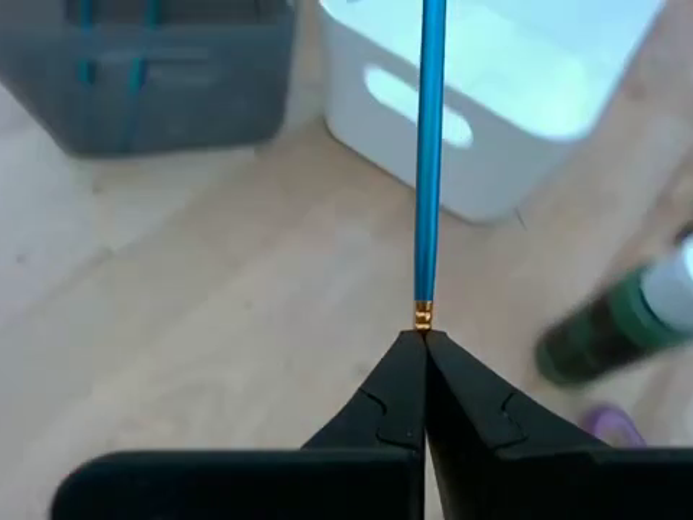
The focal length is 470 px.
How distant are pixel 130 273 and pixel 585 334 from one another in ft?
0.699

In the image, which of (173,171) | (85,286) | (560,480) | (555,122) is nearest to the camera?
(560,480)

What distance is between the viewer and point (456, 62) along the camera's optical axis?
12.82 inches

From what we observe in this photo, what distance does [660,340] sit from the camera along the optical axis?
6.31 inches

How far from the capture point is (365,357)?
230mm

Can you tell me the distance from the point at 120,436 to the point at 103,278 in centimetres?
7.6

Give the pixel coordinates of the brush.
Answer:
(429,137)

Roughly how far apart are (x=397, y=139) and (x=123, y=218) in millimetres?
149

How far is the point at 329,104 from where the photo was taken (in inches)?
10.28

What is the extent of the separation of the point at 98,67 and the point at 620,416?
29.1 cm

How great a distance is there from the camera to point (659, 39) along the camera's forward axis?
0.371 metres

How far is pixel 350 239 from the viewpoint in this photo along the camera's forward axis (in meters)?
0.259

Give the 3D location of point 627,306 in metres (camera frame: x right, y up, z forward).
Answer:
(0.103, -0.017, 0.164)

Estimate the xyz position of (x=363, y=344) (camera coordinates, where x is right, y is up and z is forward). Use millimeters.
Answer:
(9, -42, 233)

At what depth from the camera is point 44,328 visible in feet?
0.719

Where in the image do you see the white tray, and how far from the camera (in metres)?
(487, 123), 0.201 metres

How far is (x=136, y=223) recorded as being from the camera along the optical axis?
24.8 centimetres

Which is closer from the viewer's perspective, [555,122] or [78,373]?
[78,373]

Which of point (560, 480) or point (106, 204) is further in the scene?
point (106, 204)
